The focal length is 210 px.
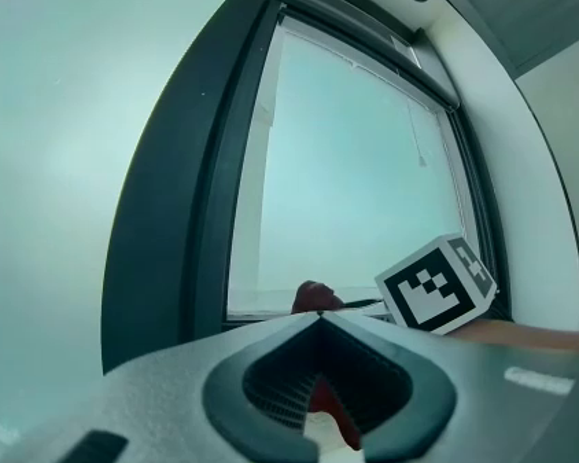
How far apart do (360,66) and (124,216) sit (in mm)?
760

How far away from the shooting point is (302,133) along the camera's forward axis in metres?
0.409

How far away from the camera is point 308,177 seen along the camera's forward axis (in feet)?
1.289

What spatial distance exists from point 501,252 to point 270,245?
0.756 meters

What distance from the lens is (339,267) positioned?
1.251 ft

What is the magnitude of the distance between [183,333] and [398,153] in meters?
0.625

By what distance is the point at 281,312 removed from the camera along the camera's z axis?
32.8 centimetres

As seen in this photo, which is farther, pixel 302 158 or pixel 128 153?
pixel 302 158

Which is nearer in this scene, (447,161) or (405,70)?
(405,70)

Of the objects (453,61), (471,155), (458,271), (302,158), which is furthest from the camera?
(453,61)

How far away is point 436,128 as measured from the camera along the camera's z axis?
2.196 feet

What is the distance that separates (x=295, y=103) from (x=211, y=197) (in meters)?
0.322

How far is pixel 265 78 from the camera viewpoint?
40.0 centimetres

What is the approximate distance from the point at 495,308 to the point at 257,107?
91.1 cm

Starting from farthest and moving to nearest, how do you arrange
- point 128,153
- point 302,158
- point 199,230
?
1. point 302,158
2. point 128,153
3. point 199,230

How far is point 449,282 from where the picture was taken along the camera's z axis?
0.386 ft

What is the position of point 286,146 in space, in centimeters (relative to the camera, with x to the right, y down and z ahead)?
(-0.9, -16.7, 38.8)

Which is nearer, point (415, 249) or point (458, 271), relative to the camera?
point (458, 271)

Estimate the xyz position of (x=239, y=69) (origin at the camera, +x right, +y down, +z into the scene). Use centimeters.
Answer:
(-8.9, -26.3, 28.3)

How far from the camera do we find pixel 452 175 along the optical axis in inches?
24.97

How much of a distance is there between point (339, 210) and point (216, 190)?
24.9 cm

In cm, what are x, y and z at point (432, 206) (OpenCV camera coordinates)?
(43.3, -7.0, 53.8)

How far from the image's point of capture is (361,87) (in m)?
0.524
